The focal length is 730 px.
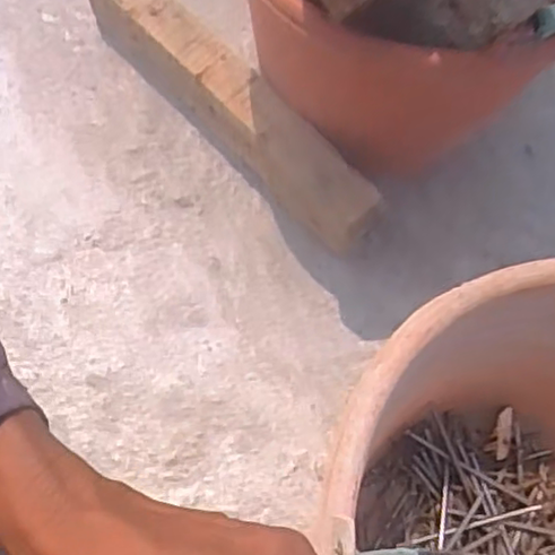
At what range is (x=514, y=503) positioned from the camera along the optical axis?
0.536 meters

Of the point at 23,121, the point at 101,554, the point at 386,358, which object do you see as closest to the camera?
the point at 101,554

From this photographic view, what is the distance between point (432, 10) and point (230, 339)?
0.272 meters

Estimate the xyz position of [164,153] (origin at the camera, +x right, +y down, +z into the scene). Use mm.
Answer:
(-98, -104, 631)

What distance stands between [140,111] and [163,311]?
0.182 meters

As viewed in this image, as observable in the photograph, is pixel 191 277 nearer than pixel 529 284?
No

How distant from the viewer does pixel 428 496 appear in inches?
21.10

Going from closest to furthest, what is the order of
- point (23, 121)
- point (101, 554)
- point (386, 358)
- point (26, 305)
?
point (101, 554) < point (386, 358) < point (26, 305) < point (23, 121)

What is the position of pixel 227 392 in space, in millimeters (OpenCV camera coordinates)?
(-40, 90, 566)

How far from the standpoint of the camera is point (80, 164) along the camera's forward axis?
61.9 cm

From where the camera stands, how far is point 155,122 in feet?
2.099

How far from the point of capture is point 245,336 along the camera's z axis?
0.582 m

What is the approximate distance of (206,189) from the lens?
626 mm

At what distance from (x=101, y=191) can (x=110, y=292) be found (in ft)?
0.289

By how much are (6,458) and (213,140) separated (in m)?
0.445

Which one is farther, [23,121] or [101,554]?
[23,121]

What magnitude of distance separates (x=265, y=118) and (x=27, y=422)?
1.300 feet

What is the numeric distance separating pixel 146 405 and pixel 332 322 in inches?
6.35

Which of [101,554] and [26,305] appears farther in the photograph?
[26,305]

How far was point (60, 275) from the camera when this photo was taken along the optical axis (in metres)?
0.585

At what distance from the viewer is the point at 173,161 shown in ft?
2.063

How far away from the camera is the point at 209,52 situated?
0.595 metres

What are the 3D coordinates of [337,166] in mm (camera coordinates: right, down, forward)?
(42, -81, 584)
